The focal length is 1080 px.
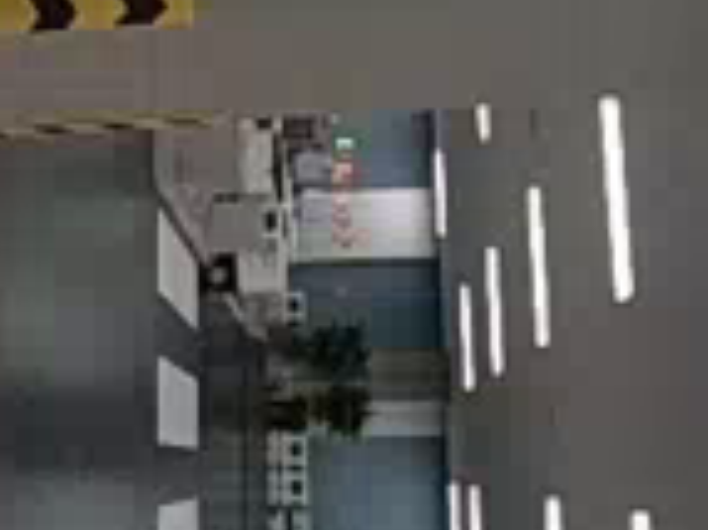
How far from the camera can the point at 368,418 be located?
45.571 ft

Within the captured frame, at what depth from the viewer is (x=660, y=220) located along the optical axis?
231.94 inches

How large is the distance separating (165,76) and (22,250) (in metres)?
1.460

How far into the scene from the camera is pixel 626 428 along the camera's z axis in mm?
6683

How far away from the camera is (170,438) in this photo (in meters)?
6.889

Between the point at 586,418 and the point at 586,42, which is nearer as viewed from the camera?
the point at 586,42

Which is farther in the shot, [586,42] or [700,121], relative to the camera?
[700,121]

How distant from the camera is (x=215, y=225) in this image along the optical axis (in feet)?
28.600

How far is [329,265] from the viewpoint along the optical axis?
14.101m

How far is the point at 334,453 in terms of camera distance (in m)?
13.828

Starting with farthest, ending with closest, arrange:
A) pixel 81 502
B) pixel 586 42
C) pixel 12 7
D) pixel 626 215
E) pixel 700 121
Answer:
1. pixel 626 215
2. pixel 700 121
3. pixel 81 502
4. pixel 586 42
5. pixel 12 7

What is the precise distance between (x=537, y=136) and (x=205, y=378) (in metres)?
3.187

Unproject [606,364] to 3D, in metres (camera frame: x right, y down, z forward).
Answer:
(1.464, 0.602, 7.066)

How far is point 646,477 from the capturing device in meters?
6.261

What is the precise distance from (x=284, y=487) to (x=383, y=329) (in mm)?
2352

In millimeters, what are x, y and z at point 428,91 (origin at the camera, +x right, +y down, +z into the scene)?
(167, -430, 2785)

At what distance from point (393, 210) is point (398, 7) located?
11833 mm

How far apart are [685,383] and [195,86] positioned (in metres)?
3.689

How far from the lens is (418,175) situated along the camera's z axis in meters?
13.683

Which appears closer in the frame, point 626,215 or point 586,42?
point 586,42

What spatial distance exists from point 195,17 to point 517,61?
80.7 cm

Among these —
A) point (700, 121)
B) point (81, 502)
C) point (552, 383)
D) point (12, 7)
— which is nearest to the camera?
point (12, 7)

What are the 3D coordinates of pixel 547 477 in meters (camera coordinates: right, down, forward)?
(1.423, 1.653, 8.922)
